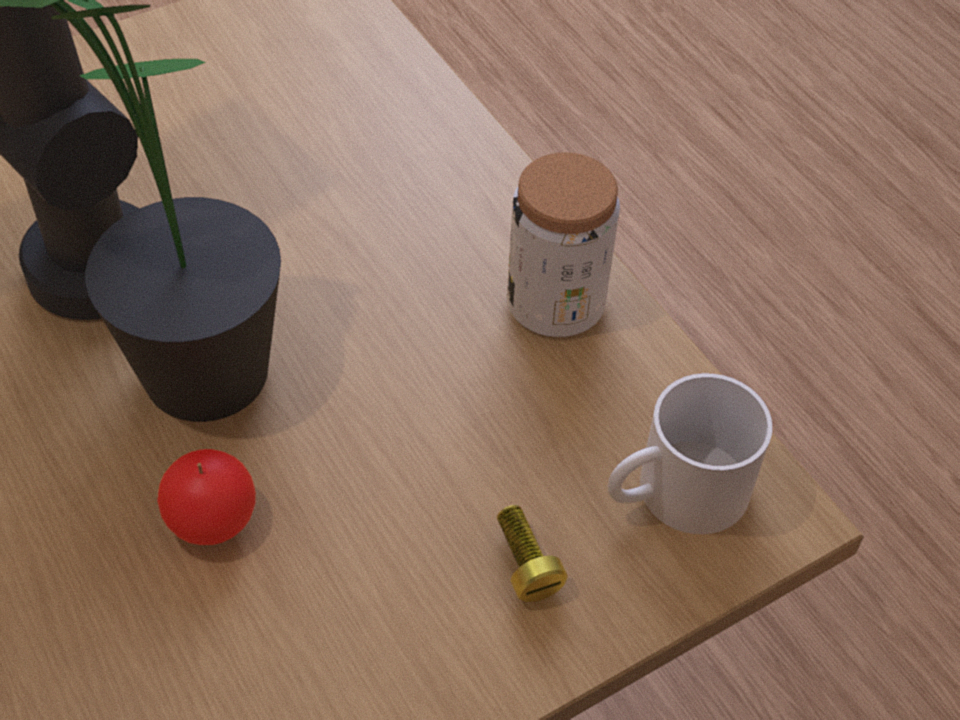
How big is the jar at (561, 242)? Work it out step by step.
Physical size ≈ 14.9 cm
Opposite edges: (550, 335), (572, 153)
Size in the image = sqrt((572 - 550)^2 + (335 - 153)^2) = 183 px
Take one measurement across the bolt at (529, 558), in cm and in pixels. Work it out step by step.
Physical size ≈ 7.0 cm
Opposite edges: (504, 509), (548, 596)
Size in the image = sqrt((548 - 504)^2 + (596 - 509)^2) = 97 px
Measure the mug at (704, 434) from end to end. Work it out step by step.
Physical size ≈ 11.6 cm
Opposite edges: (664, 522), (731, 378)
Size in the image = sqrt((731 - 664)^2 + (522 - 378)^2) = 159 px
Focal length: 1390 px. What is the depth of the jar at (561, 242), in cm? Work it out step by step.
Depth = focal length * physical size / size in the image = 1390 * 14.9 / 183 = 113.2 cm
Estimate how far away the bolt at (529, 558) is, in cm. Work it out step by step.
Depth = focal length * physical size / size in the image = 1390 * 7.0 / 97 = 100.3 cm
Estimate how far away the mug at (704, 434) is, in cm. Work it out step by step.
Depth = focal length * physical size / size in the image = 1390 * 11.6 / 159 = 101.4 cm
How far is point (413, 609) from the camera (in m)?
0.972
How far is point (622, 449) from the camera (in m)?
1.060
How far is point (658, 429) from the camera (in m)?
0.968
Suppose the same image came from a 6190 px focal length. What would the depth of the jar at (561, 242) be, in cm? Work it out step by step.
Depth = focal length * physical size / size in the image = 6190 * 14.9 / 183 = 504.0 cm
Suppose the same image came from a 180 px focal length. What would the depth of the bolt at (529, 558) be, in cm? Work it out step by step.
Depth = focal length * physical size / size in the image = 180 * 7.0 / 97 = 13.0 cm
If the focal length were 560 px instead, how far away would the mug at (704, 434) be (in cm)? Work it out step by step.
Depth = focal length * physical size / size in the image = 560 * 11.6 / 159 = 40.9 cm
